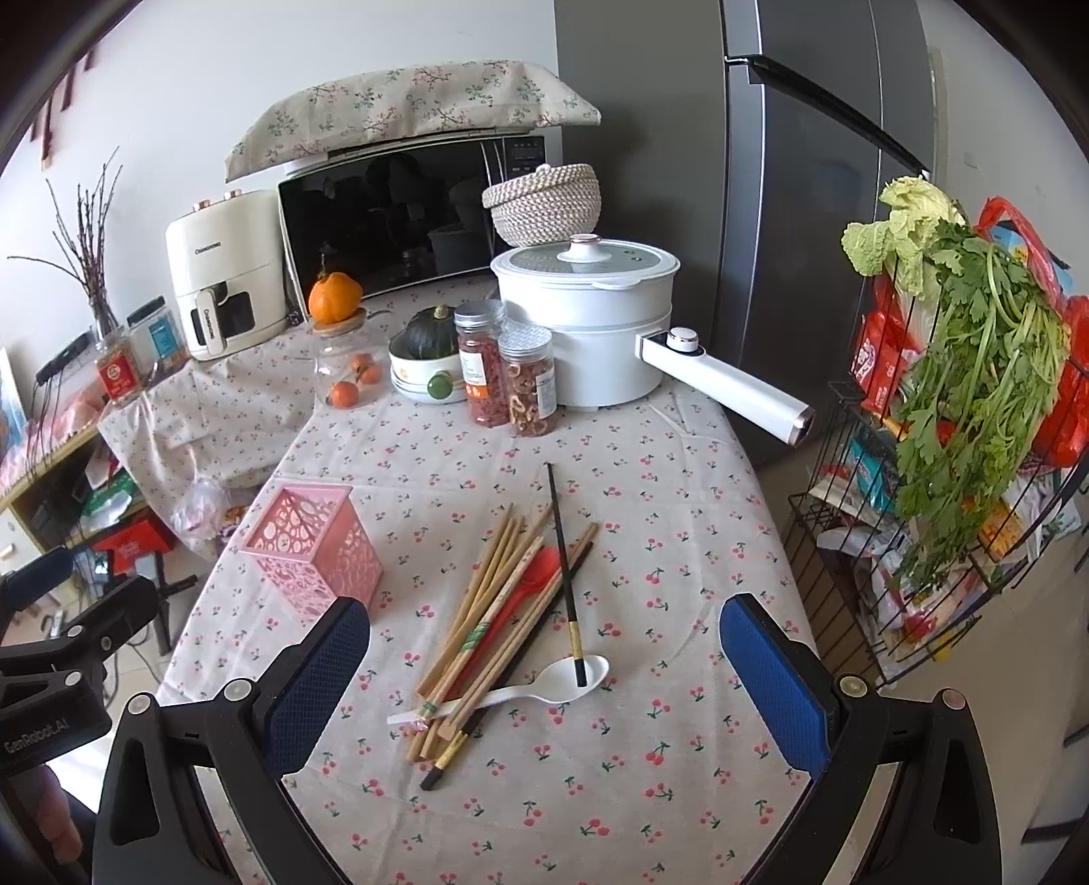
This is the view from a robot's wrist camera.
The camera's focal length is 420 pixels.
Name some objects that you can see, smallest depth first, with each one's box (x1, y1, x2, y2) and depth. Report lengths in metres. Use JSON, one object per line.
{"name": "wooden chopstick", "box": [420, 541, 594, 791], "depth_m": 0.225}
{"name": "wooden chopstick", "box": [438, 523, 598, 741], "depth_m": 0.246}
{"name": "wooden chopstick", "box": [421, 536, 543, 719], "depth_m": 0.251}
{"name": "white plastic spoon", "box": [387, 655, 609, 725], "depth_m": 0.274}
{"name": "wooden chopstick", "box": [417, 505, 551, 698], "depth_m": 0.296}
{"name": "pink utensil holder", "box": [242, 485, 383, 618], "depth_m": 0.336}
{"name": "white electric pot", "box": [491, 234, 813, 445], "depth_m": 0.414}
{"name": "clear plastic jar", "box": [498, 323, 557, 437], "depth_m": 0.416}
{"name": "clear plastic jar", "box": [455, 300, 509, 427], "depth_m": 0.425}
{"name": "woven basket", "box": [481, 164, 601, 246], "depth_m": 0.461}
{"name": "orange pumpkin", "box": [308, 272, 363, 324], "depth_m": 0.474}
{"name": "black microwave oven", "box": [278, 131, 547, 313], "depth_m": 0.535}
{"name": "clear plastic jar", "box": [310, 308, 390, 409], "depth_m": 0.553}

